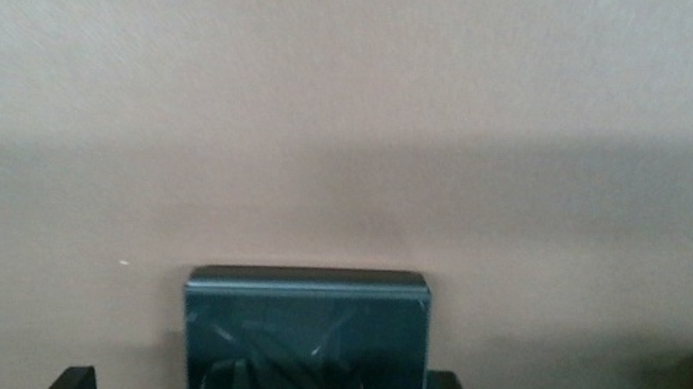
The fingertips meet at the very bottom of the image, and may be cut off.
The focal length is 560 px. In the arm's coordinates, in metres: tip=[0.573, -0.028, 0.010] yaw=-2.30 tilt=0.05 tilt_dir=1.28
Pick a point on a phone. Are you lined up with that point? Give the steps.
Phone: at (307, 386)
Going straight down, the gripper lands at: (266, 382)
Offset right in the image ≈ 0.012 m
Offset up in the image ≈ -0.001 m
Image right, in the arm's axes = (cos(yaw), sin(yaw)) = (cos(-2.30), sin(-2.30)) = (-0.666, -0.746)
Image up, in the arm's axes = (-sin(yaw), cos(yaw)) = (0.746, -0.666)
Move = offset right × image right + offset up × image up = 0.012 × (-0.666, -0.746) + (-0.001) × (0.746, -0.666) = (-0.009, -0.008) m
Goal = tip + move = (0.573, -0.028) + (-0.009, -0.008) = (0.564, -0.036) m
Length of the move = √((-0.009)² + (-0.008)²) = 0.012 m
Lined up (within 0.02 m)? 0.012 < 0.02, so yes
